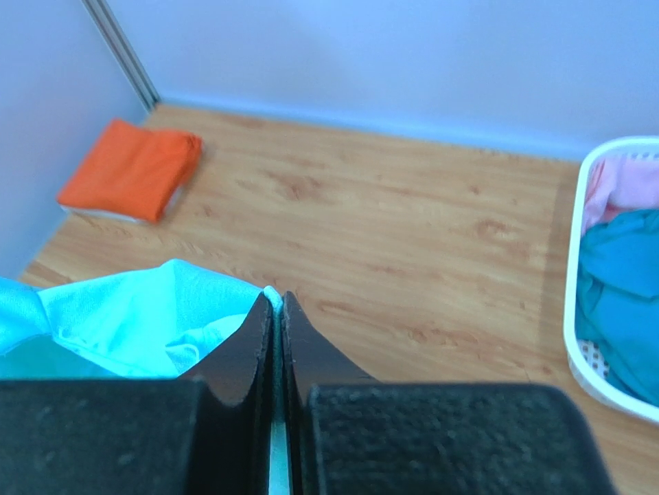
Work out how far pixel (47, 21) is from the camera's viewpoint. From the look of it, pixel (47, 21) is 70.0 cm from the camera.
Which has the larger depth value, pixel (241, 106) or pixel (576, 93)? Out of pixel (241, 106) and pixel (576, 93), the one further from the camera is pixel (241, 106).
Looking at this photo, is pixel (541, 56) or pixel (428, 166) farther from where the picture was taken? Comparing pixel (428, 166) and pixel (541, 56), the more distant object is pixel (428, 166).
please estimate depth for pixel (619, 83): Pixel (619, 83) sits 60.9 cm from the camera.
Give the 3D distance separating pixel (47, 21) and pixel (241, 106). The distance separating pixel (47, 21) and pixel (241, 106) is roughly 36.8 cm.
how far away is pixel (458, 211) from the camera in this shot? The distance from the camera to pixel (458, 211) is 68.3 cm.
